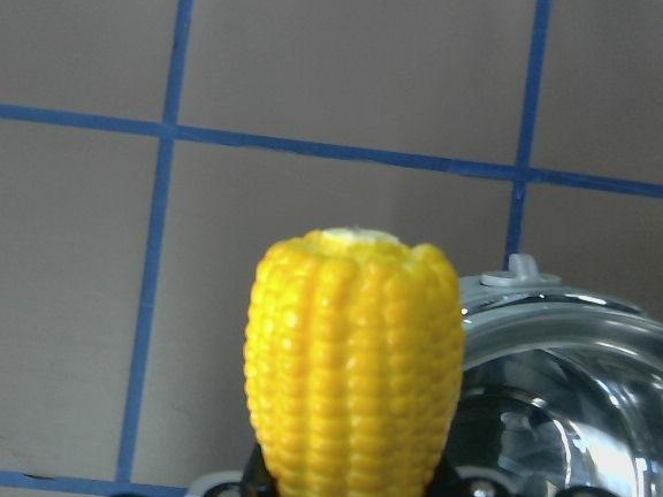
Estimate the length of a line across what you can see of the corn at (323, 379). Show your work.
Physical size ≈ 5.0 cm
Opposite edges: (245, 379), (459, 379)
Size in pixels = 459 - 245 = 214 px
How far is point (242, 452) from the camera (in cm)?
35.2
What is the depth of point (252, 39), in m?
0.362
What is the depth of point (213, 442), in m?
0.351
